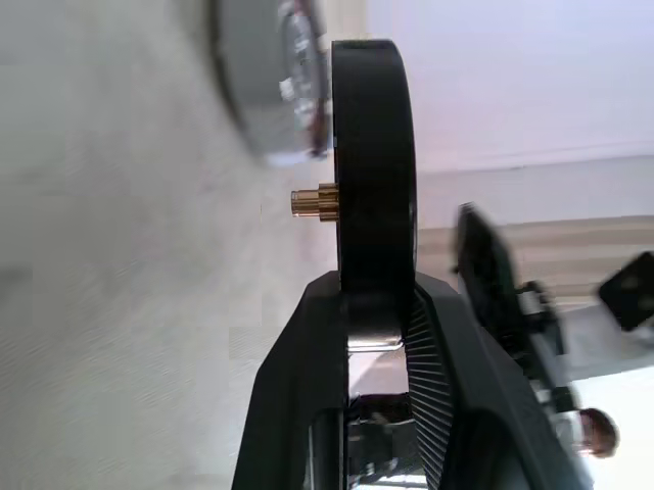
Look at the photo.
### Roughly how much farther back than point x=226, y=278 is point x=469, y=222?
28 mm

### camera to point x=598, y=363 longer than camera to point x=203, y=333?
yes

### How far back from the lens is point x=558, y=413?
190 mm

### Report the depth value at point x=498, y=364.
65 mm

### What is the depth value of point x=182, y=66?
139 mm

